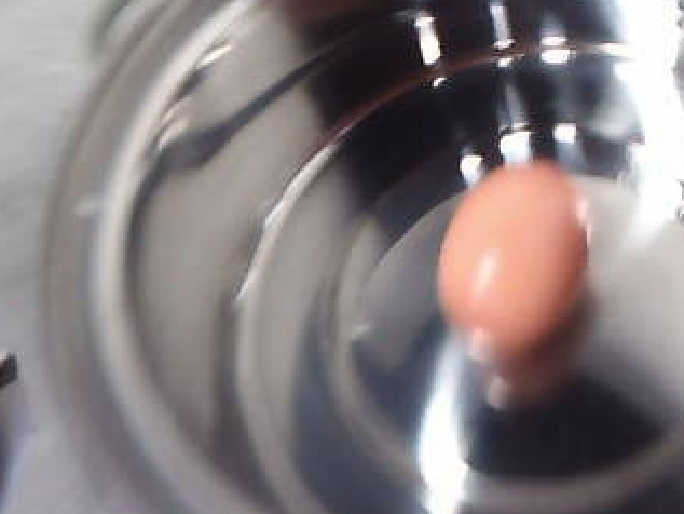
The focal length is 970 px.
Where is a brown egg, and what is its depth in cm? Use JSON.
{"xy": [512, 260], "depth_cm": 27.5}
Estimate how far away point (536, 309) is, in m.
0.275
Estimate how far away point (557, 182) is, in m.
0.283
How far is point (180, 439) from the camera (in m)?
0.217
